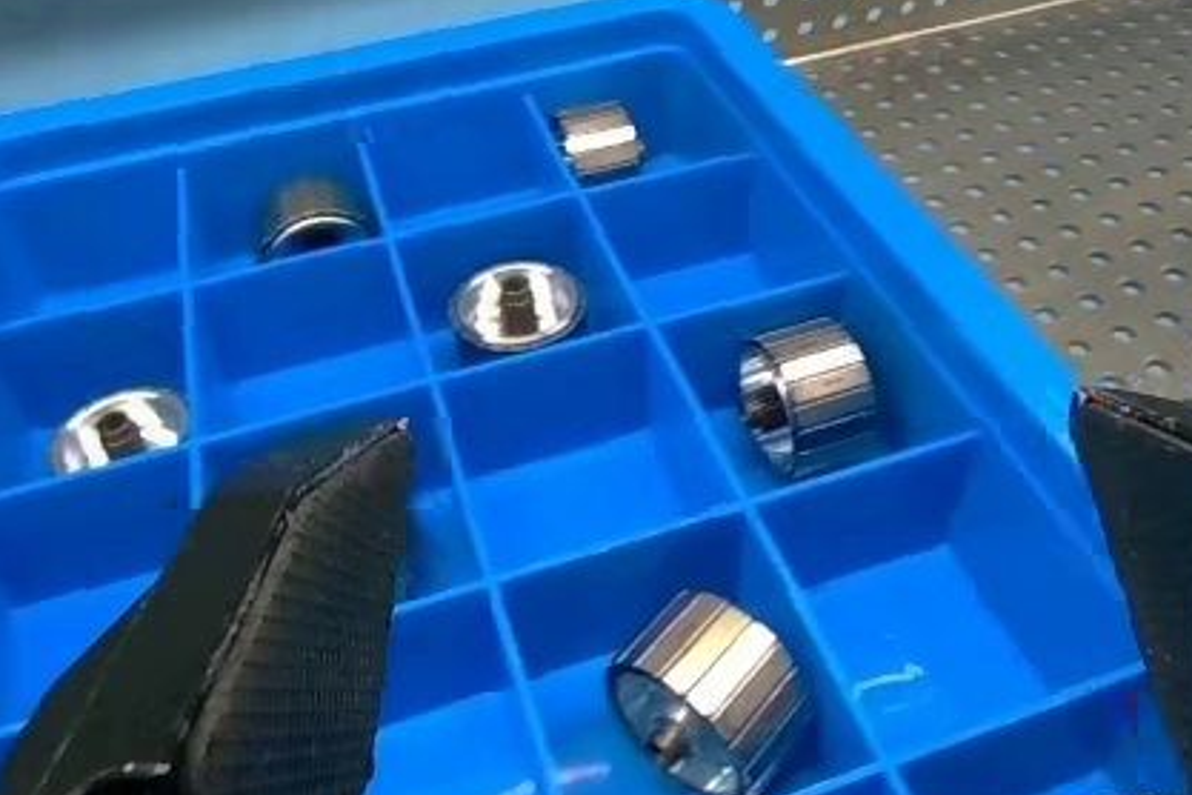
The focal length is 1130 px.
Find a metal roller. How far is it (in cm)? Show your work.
Position in the image: (707, 687)
Endpoints: (646, 627), (780, 767)
Size in pixels = sqrt((780 - 646)^2 + (767 - 627)^2) = 194 px
True size ≈ 3.4 cm
Depth = focal length * true size / size in pixels = 1130 * 3.4 / 194 = 19.8 cm
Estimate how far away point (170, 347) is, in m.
0.28
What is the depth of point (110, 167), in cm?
30.2
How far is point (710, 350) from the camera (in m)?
0.27
